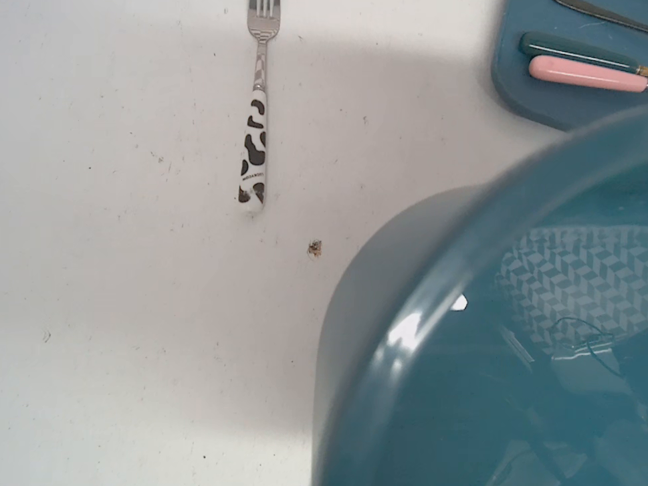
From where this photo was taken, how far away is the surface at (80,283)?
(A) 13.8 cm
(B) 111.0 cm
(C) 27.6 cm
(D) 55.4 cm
(C) 27.6 cm
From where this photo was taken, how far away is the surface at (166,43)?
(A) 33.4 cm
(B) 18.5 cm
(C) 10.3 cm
(A) 33.4 cm
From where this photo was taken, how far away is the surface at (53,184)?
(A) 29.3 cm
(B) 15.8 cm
(A) 29.3 cm
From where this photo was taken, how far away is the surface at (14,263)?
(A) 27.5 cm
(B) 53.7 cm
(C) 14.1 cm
(A) 27.5 cm
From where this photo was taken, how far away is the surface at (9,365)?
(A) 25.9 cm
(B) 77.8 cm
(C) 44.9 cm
(A) 25.9 cm
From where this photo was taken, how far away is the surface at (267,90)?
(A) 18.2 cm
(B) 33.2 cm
(B) 33.2 cm
